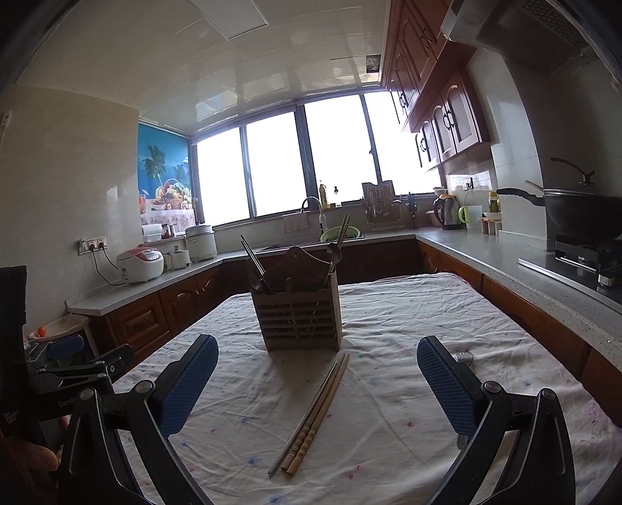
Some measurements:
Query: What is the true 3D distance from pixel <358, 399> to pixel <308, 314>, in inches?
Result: 6.8 in
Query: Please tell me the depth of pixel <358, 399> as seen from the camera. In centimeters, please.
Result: 27.3 cm
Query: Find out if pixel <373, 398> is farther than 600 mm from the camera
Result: No
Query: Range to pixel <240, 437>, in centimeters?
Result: 22.2 cm
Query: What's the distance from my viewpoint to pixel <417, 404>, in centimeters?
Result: 23.6 cm
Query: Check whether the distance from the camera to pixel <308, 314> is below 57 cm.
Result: Yes
